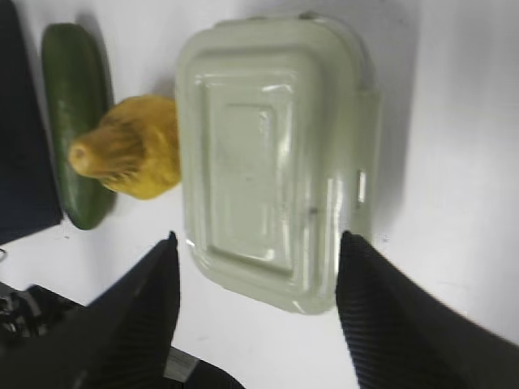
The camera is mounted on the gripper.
Question: sideways + vertical offset from gripper axis to the cucumber at (70,58)
(Unit: inches)
Answer: Left: 5.4 inches; up: 1.2 inches

Question: Along the gripper's pointing direction, would the cucumber at (70,58) lie beyond a 6 inches advance? Answer yes or no.
Answer: Yes

